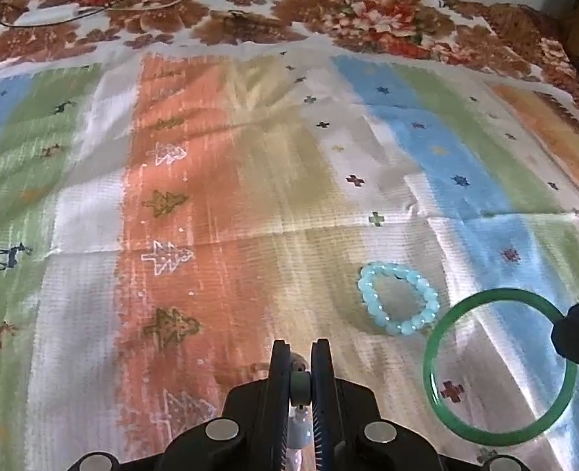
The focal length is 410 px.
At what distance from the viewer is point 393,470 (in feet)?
0.212

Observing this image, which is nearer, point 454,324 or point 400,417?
point 400,417

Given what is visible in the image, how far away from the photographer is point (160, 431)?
22.2cm

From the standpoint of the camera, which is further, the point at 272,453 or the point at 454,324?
the point at 454,324

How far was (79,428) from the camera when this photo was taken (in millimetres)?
211

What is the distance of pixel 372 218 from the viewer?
1.243 ft

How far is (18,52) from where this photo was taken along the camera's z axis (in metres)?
0.573

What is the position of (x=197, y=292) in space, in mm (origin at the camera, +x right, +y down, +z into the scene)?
(-71, 44, 304)

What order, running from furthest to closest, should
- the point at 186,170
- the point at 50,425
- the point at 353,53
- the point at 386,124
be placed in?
1. the point at 353,53
2. the point at 386,124
3. the point at 186,170
4. the point at 50,425

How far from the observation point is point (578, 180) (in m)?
0.531

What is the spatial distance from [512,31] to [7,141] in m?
1.174

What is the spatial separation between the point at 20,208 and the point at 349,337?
0.329 m

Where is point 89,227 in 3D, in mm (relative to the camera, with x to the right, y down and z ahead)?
(-179, -9, 331)

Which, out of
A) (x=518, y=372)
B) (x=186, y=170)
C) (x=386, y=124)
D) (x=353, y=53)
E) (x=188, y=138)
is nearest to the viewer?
(x=518, y=372)

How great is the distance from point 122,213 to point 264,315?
165 millimetres

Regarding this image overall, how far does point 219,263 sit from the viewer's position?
32.5 centimetres

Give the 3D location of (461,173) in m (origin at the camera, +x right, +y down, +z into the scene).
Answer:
(0.212, -0.078, 0.464)

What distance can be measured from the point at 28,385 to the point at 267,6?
0.809m

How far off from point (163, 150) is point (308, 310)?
0.241 m

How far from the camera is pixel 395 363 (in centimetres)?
28.2

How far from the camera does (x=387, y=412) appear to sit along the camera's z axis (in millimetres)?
250

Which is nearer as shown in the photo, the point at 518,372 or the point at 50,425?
the point at 50,425

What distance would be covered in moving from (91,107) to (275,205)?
0.294 m
